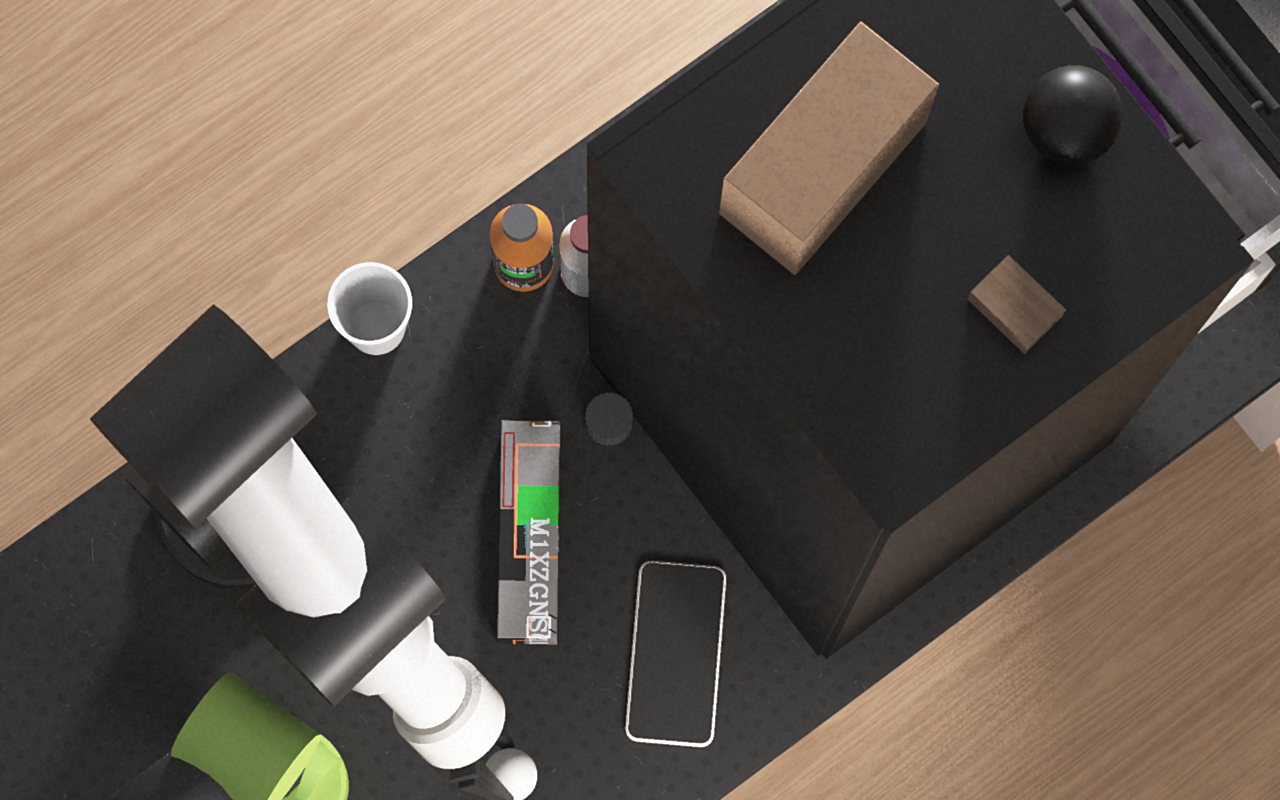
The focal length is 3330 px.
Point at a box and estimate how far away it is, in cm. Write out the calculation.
Location: (528, 532)
Edge pixels: (526, 643), (531, 421)
Span in the image = √((531 − 526)² + (643 − 421)²) = 222 px
Actual span ≈ 19.0 cm
Distance from the camera = focal length × actual span / span in the image = 3330 × 19.0 / 222 = 285.0 cm
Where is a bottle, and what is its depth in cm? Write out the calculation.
Location: (522, 247)
Edge pixels: (491, 249), (552, 245)
Span in the image = √((552 − 491)² + (249 − 245)²) = 61 px
Actual span ≈ 5.1 cm
Distance from the camera = focal length × actual span / span in the image = 3330 × 5.1 / 61 = 278.4 cm
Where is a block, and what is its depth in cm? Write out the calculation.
Location: (1016, 304)
Edge pixels: (987, 276), (1045, 332)
Span in the image = √((1045 − 987)² + (332 − 276)²) = 81 px
Actual span ≈ 5.4 cm
Distance from the camera = focal length × actual span / span in the image = 3330 × 5.4 / 81 = 222.0 cm
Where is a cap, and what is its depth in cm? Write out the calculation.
Location: (609, 419)
Edge pixels: (609, 393), (609, 444)
Span in the image = 444 − 393 = 51 px
Actual span ≈ 4.4 cm
Distance from the camera = focal length × actual span / span in the image = 3330 × 4.4 / 51 = 287.3 cm
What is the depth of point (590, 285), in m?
2.62
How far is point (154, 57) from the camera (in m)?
3.83
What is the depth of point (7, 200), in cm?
379.5
